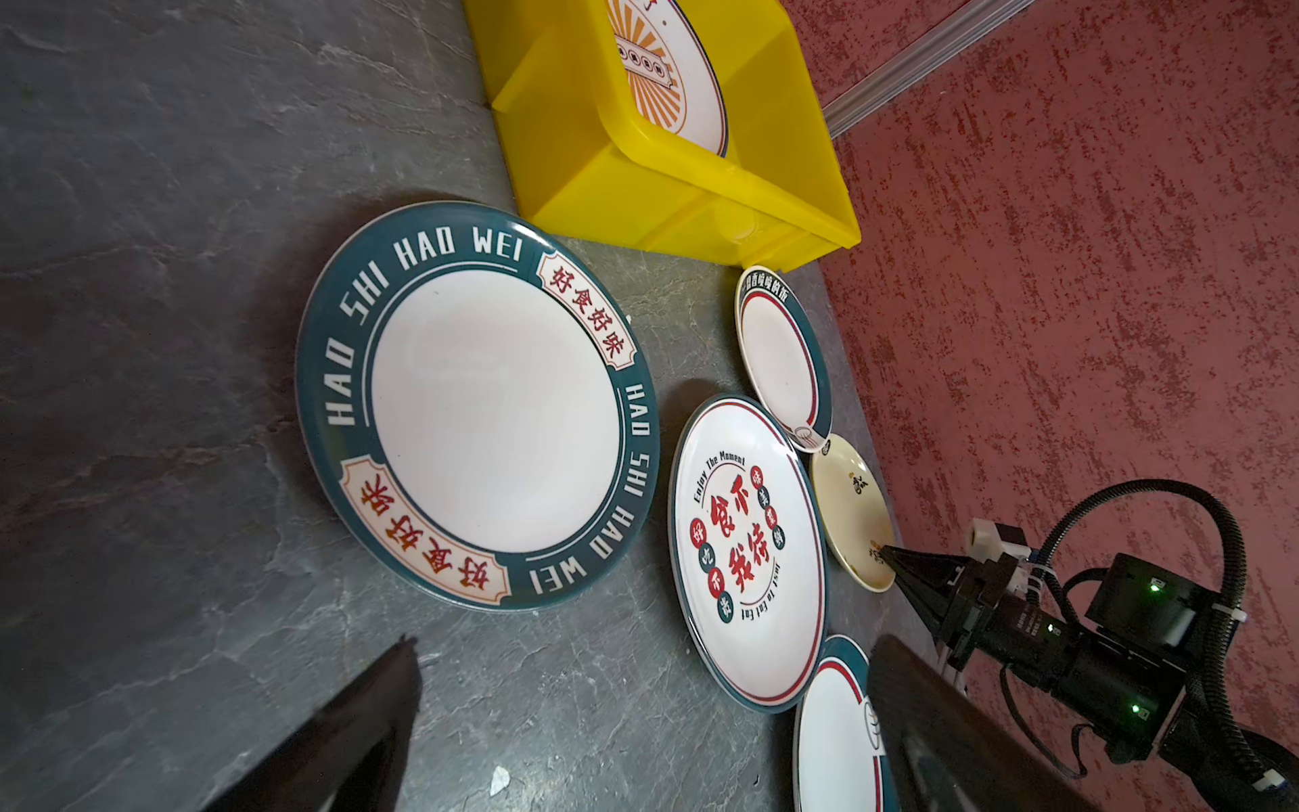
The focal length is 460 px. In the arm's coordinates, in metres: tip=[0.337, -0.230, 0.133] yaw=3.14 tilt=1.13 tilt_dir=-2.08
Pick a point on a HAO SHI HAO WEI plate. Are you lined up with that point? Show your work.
HAO SHI HAO WEI plate: pixel (477, 408)
Going straight down, the gripper lands at: (409, 649)
Offset right in the image: about 0.007 m
Offset up in the image: about 0.095 m
Image right, in the arm's axes = (cos(yaw), sin(yaw)) = (cos(3.14), sin(3.14)) = (-1.000, 0.002)
Image up, in the arm's axes = (-sin(yaw), cos(yaw)) = (-0.002, -1.000)
Move = offset right * image right + offset up * image up = 0.007 * (-1.000, 0.002) + 0.095 * (-0.002, -1.000) = (-0.007, -0.095) m
New position = tip + move = (0.337, -0.230) + (-0.007, -0.095) = (0.330, -0.325) m
Distance to move = sqrt((-0.007)^2 + (-0.095)^2) = 0.095 m
Lined up (within 0.02 m)? 0.095 >= 0.02, so no
